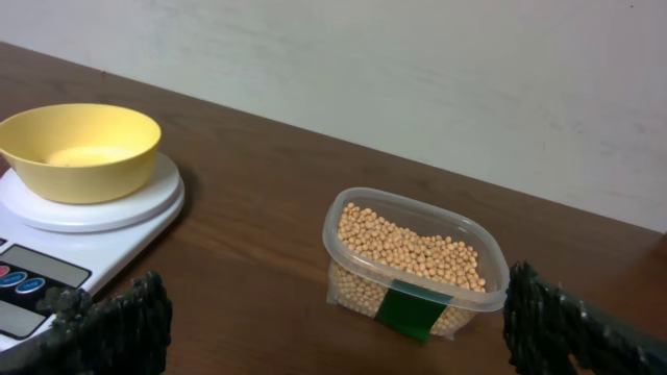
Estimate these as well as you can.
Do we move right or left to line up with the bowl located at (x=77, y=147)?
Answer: From what I can see, left.
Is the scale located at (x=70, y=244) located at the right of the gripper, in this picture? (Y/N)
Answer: N
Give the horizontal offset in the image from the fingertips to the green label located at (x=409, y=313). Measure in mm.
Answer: Close to 63mm right.
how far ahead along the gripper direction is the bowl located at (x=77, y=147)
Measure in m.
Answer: About 0.243m, forward only.
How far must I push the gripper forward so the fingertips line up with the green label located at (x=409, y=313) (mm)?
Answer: About 136mm.
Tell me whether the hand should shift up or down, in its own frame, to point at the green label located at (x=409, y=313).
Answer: The gripper should go down.
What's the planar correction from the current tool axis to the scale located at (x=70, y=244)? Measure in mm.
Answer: The gripper should go 208mm left and 82mm down.
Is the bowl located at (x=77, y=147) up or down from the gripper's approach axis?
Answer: Go down.
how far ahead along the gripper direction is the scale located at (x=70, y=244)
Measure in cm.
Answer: Roughly 15.0cm ahead of the tips.
